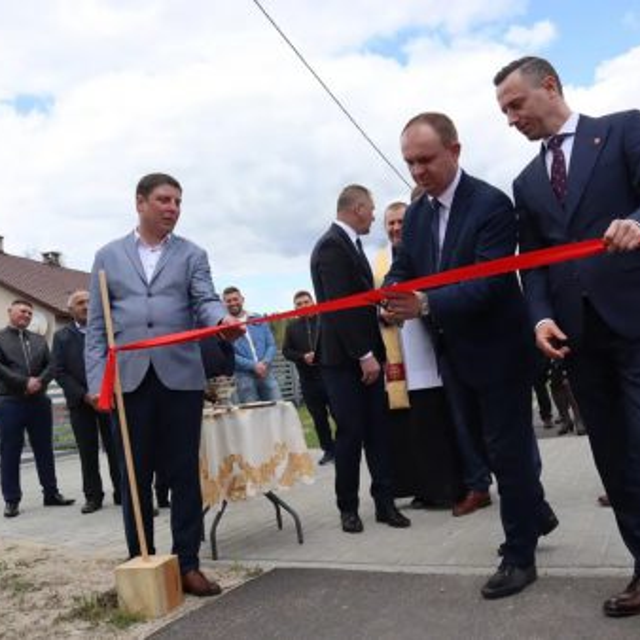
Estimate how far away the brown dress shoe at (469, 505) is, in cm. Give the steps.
Edges: (452, 509), (490, 494)
True size parallel to the image plane ≈ 27.9 cm
Size in the image = √((490 − 452)² + (509 − 494)²) = 41 px
Focal length ≈ 770 px
Distance from the camera = focal length × true size ÷ size in the image = 770 × 27.9 ÷ 41 = 524.0 cm
